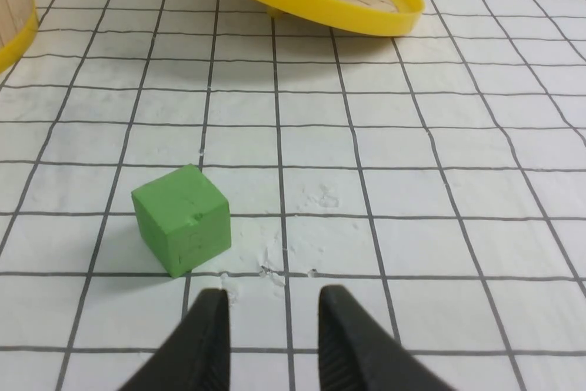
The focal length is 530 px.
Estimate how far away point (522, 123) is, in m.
0.35
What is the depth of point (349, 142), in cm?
33.8
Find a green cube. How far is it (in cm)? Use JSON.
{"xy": [181, 204], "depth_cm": 24.7}
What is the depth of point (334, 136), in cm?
34.2
